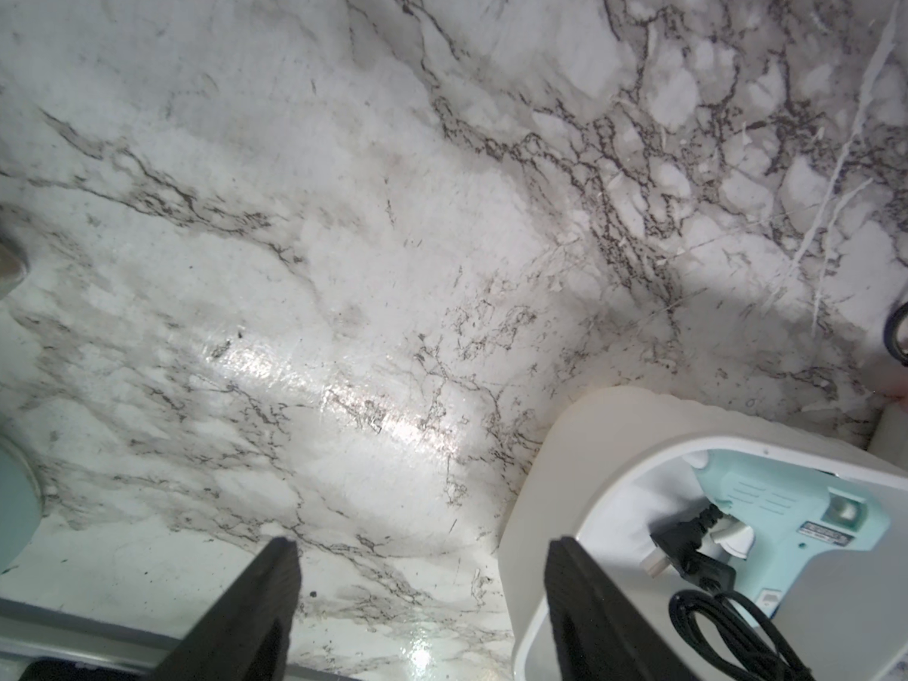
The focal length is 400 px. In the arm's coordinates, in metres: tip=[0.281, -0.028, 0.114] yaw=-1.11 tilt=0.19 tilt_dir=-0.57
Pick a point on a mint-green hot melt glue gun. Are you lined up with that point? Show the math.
Mint-green hot melt glue gun: pixel (807, 512)
Where the gripper would land: (381, 357)
Error right in the picture ≈ 0.221 m
Error up in the picture ≈ -0.083 m
Picture right, in the arm's axes = (cos(yaw), sin(yaw)) = (cos(-1.11), sin(-1.11)) = (0.445, -0.896)
Picture up, in the arm's axes = (-sin(yaw), cos(yaw)) = (0.896, 0.445)
Move = error right × picture right + error up × picture up = 0.221 × (0.445, -0.896) + (-0.083) × (0.896, 0.445) = (0.024, -0.235) m
New position = tip + move = (0.281, -0.028) + (0.024, -0.235) = (0.305, -0.263) m
Distance to move = √(0.024² + (-0.235)²) = 0.236 m
Lined up (within 0.02 m)? 0.236 ≥ 0.02, so no
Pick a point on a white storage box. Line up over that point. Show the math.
White storage box: pixel (612, 480)
Where the gripper would land: (381, 357)
Error right in the picture ≈ 0.084 m
Error up in the picture ≈ -0.028 m
Picture right, in the arm's axes = (cos(yaw), sin(yaw)) = (cos(-1.11), sin(-1.11)) = (0.445, -0.896)
Picture up, in the arm's axes = (-sin(yaw), cos(yaw)) = (0.896, 0.445)
Move = error right × picture right + error up × picture up = 0.084 × (0.445, -0.896) + (-0.028) × (0.896, 0.445) = (0.012, -0.088) m
New position = tip + move = (0.281, -0.028) + (0.012, -0.088) = (0.293, -0.116) m
Distance to move = √(0.012² + (-0.088)²) = 0.089 m
Lined up already (within 0.02 m)? 0.089 ≥ 0.02, so no
